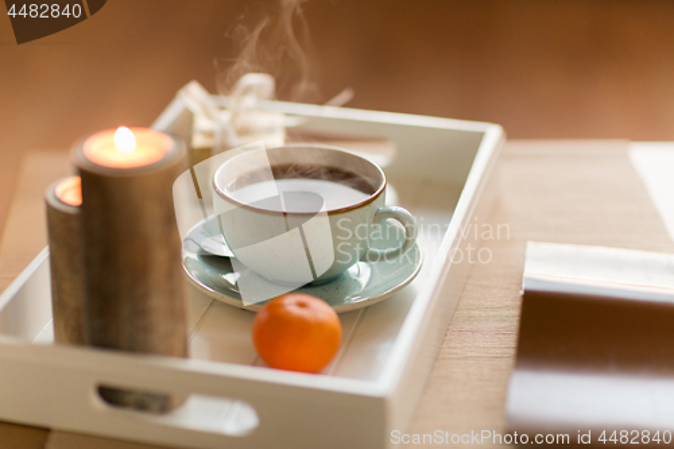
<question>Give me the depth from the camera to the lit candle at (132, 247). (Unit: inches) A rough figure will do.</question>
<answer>roughly 23 inches</answer>
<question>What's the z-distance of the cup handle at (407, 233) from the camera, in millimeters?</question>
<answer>roughly 720 millimeters</answer>
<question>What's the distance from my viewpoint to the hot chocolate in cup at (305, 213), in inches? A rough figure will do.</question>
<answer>roughly 26 inches</answer>
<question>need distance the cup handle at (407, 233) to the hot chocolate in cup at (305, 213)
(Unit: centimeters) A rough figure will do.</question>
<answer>roughly 8 centimeters</answer>
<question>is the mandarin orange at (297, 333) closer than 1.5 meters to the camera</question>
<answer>yes</answer>
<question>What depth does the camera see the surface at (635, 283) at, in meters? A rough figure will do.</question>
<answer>roughly 0.73 meters</answer>
